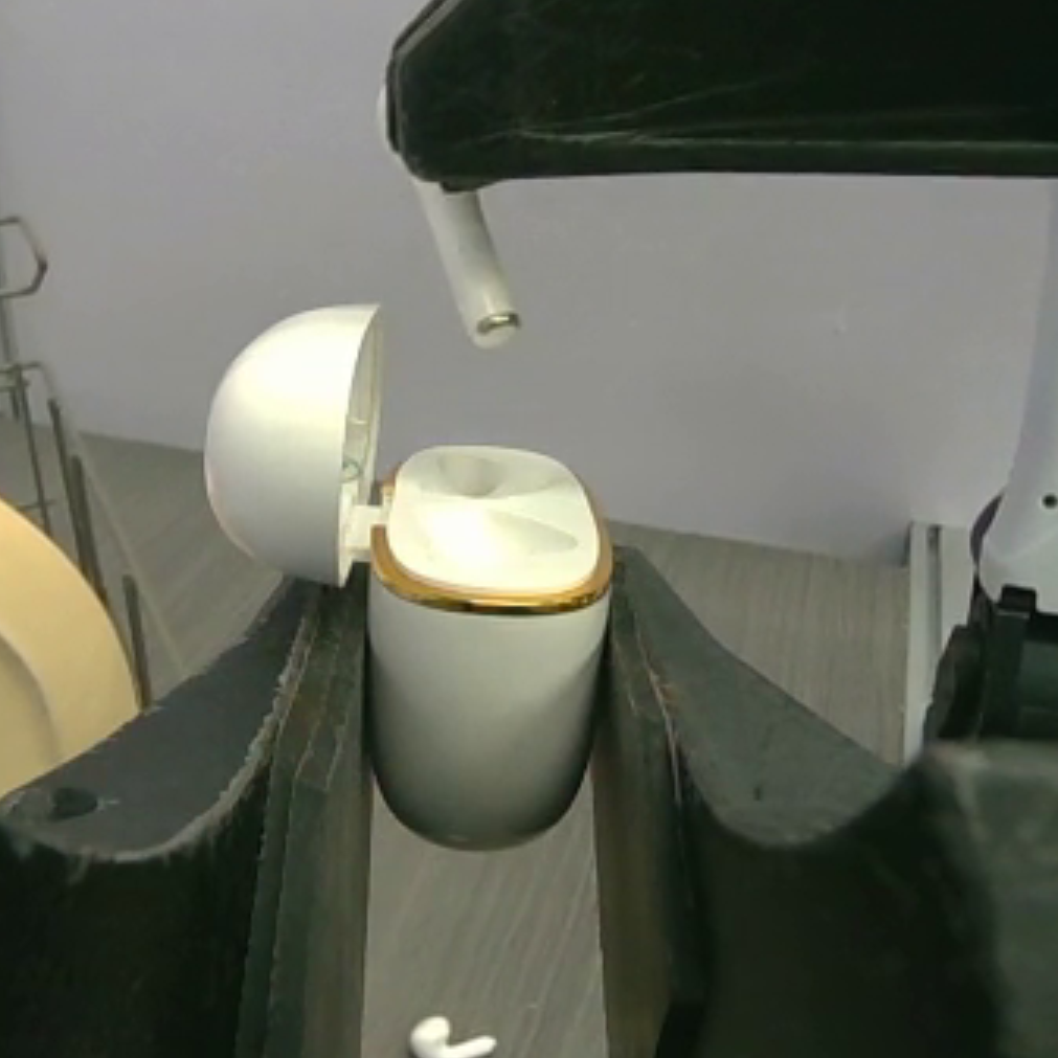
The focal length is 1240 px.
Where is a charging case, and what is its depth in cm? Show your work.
Pixel: (485, 544)
Endpoints: (289, 317), (576, 793)
Apparent size = sqrt((576 - 289)^2 + (793 - 317)^2) = 556 px
True size: about 5.2 cm
Distance from the camera = focal length * true size / apparent size = 1240 * 5.2 / 556 = 11.6 cm
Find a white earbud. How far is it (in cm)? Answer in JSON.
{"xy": [434, 1053], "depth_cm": 45.1}
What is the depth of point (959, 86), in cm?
12.2
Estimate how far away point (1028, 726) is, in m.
0.470
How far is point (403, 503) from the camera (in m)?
0.118
